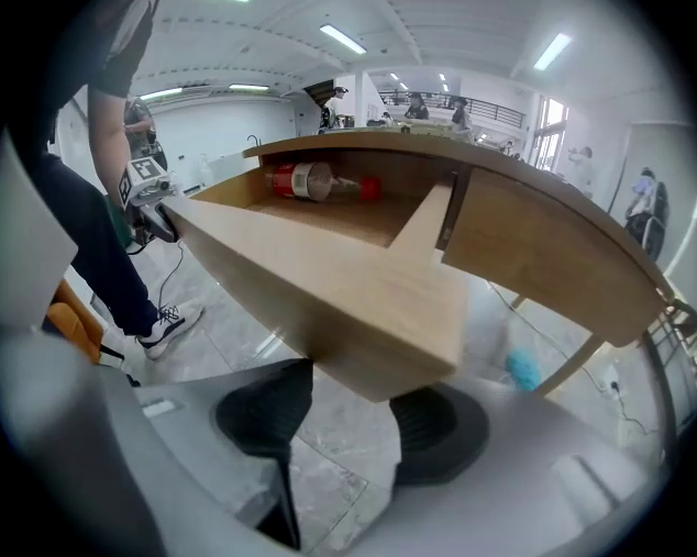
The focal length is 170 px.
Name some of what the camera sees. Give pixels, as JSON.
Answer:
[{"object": "red bottle", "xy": [316, 182]}]

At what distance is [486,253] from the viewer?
15.5 centimetres

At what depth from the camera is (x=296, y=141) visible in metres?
0.177

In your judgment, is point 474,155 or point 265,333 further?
point 265,333

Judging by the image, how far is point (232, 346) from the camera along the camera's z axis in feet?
1.449

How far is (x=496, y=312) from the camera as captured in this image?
1.734 ft

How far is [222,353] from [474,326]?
33.11 inches

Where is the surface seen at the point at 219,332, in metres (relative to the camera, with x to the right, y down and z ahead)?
(-0.440, 0.186, 0.471)

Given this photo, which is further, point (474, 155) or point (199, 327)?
point (199, 327)

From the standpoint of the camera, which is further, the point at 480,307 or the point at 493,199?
the point at 480,307

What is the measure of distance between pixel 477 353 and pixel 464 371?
88mm

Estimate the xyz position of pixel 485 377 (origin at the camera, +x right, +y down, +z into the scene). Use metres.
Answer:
(0.398, 0.293, 0.360)

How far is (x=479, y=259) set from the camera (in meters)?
0.165

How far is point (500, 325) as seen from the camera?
0.483 metres

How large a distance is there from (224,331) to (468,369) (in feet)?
2.552

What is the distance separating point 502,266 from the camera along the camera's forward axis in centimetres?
15.1

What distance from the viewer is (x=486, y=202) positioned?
0.123 meters

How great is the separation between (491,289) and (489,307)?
12.9 centimetres
